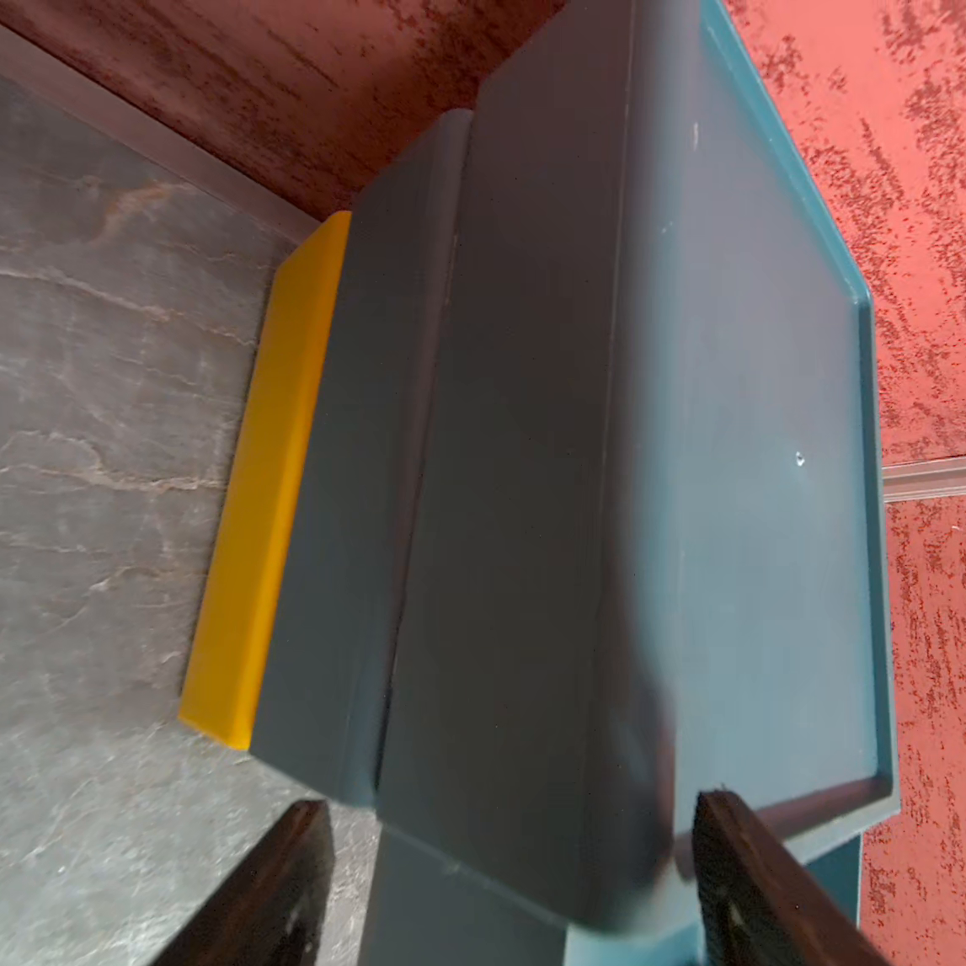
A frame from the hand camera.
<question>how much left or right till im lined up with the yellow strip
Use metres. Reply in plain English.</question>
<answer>To line the gripper up with the yellow strip, it needs to move 0.097 metres to the left.</answer>
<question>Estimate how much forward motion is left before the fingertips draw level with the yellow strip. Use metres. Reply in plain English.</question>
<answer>The along-axis distance from the fingertips to the yellow strip works out to 0.148 metres.</answer>
